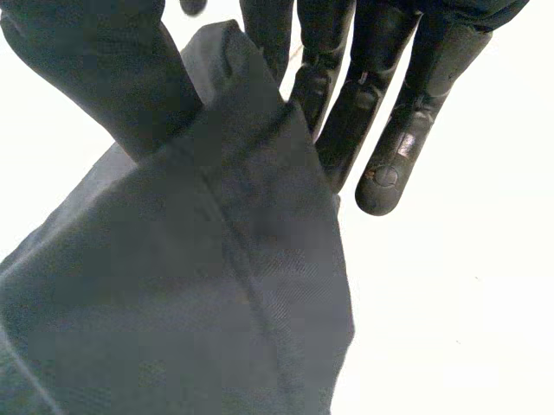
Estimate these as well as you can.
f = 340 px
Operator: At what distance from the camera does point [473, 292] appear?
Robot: ~59.7 cm.
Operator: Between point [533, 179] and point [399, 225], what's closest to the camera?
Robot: Point [533, 179].
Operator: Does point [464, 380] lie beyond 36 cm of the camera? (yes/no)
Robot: Yes.
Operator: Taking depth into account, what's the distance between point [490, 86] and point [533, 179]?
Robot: ~18.4 cm.
